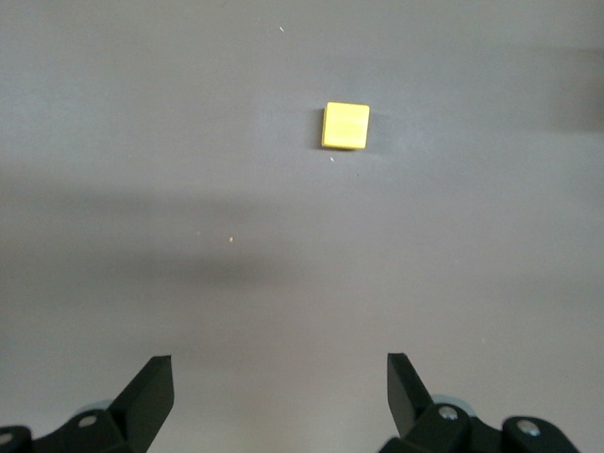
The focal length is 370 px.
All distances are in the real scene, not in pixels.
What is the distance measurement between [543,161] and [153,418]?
53.7cm

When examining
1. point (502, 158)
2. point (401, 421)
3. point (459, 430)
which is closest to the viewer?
point (459, 430)

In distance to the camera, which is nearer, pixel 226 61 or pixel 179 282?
pixel 226 61

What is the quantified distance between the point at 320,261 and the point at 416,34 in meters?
0.32

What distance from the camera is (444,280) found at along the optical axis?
0.51 meters

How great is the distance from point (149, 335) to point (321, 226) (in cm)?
29.0

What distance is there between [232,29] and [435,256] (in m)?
0.40

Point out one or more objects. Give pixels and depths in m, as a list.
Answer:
- block (345,126): 0.431 m

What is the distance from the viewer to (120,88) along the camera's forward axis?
459 mm

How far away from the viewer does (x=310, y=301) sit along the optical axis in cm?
51.3

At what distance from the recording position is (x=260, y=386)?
0.53 metres

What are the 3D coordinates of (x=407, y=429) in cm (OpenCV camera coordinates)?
(3.4, 6.6, 11.8)

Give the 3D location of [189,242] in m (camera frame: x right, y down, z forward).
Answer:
(-0.156, 0.019, 0.495)

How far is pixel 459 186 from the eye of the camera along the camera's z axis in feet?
1.60

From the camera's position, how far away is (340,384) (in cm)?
53.6

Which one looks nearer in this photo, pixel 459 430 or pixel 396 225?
pixel 459 430

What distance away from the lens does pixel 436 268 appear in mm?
507

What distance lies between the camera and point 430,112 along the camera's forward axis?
0.47m
